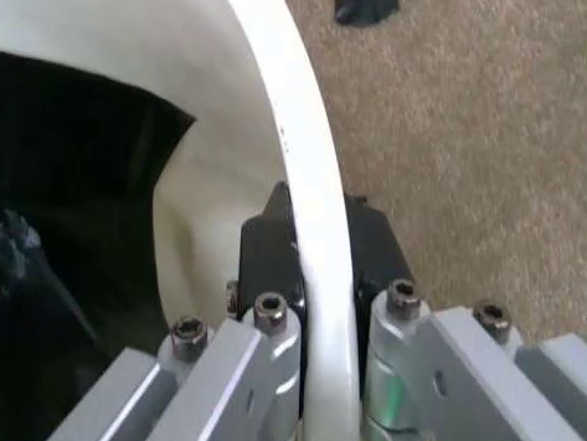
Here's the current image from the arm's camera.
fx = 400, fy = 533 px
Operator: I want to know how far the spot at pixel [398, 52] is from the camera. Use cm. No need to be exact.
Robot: I'd say 39 centimeters.
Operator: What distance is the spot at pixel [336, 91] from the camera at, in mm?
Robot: 391 millimeters, roughly.
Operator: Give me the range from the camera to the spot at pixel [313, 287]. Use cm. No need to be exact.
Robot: Close to 10 centimeters.
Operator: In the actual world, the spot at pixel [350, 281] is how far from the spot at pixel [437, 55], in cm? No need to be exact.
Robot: Roughly 33 centimeters.
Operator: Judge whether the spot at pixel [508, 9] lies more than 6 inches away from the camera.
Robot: Yes
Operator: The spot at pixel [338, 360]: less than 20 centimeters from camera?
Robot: Yes
